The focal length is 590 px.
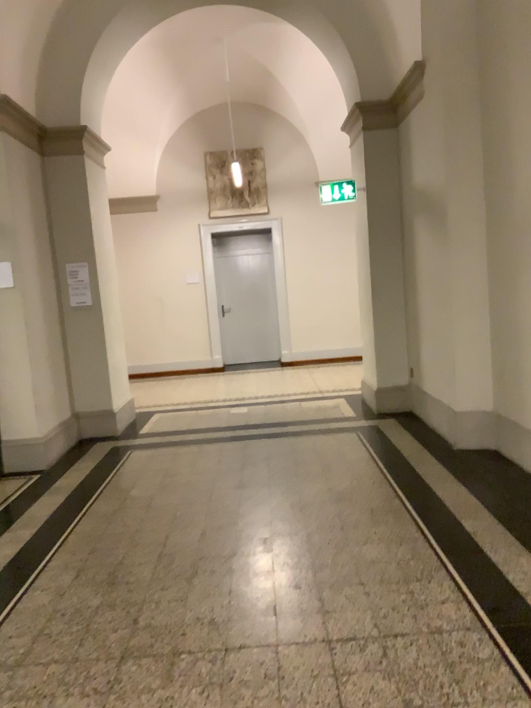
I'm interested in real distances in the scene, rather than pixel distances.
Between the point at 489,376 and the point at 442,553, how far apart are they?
75.8 inches

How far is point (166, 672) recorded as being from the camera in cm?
217

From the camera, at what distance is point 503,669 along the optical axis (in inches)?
81.0

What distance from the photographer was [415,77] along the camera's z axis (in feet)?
16.2

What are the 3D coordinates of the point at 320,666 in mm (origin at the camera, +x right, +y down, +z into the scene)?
(204, 1156, 2127)

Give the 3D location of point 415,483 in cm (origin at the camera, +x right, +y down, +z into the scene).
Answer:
(99, 91, 388)

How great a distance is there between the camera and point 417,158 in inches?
194

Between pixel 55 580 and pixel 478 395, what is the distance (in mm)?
3244

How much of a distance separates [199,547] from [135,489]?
3.82 ft

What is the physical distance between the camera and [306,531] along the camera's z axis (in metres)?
3.29

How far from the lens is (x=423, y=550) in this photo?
2.95m

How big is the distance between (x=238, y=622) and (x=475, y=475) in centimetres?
215

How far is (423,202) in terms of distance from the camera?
15.8ft

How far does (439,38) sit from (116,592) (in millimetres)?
4266

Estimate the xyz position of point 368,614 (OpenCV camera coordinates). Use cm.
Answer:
(43, 111, 244)

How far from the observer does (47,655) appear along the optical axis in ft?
7.58

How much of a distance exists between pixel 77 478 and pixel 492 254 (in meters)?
3.51

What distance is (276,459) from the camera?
4.67 m
